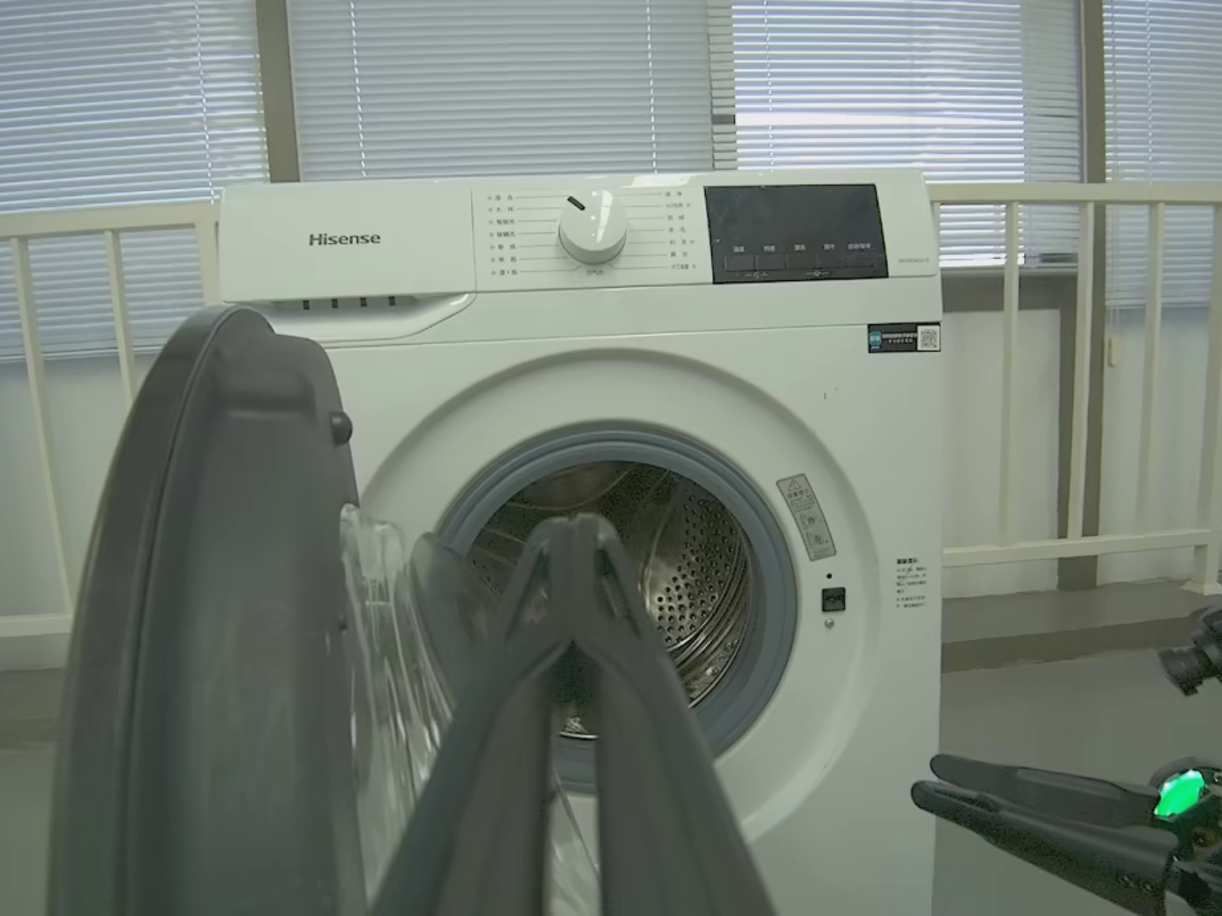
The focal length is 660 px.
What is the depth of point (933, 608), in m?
0.557
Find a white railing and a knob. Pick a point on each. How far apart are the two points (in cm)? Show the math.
White railing: at (1208, 533), depth ≈ 126.4 cm
Knob: at (595, 217), depth ≈ 50.3 cm
Gap in the image plane ≈ 129.3 cm
Depth gap = 126.4 − 50.3 = 76.1 cm
Distance = √(gap in the image plane² + depth gap²) = √(129.3² + 76.1²) = 150.0 cm
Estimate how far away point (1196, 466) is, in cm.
129.0
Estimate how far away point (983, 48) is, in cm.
123.8
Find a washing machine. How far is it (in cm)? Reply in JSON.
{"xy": [636, 347], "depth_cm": 52.1}
